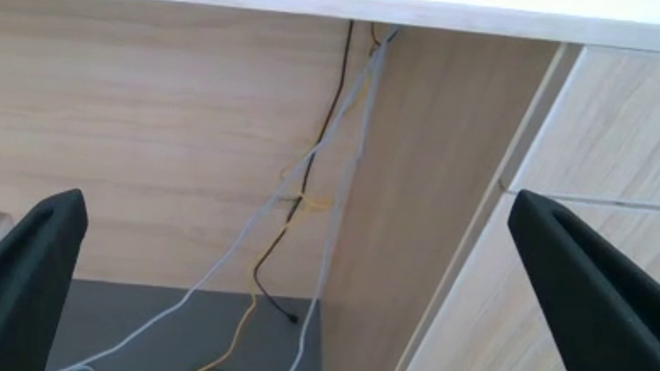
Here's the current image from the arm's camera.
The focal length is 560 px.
- more distant of the spot at (201, 0) / the spot at (441, 324): the spot at (441, 324)
- the spot at (39, 53)/the spot at (123, 366) farther from lens: the spot at (123, 366)
- distance from camera to the spot at (310, 94): 96 centimetres
- lens-to-spot at (654, 94) distance: 41 centimetres
- real distance the spot at (39, 53) to the spot at (123, 366): 64 centimetres
- measured depth of the spot at (279, 291): 128 centimetres
- the spot at (310, 94) ↔ the spot at (201, 0) distance: 62 centimetres
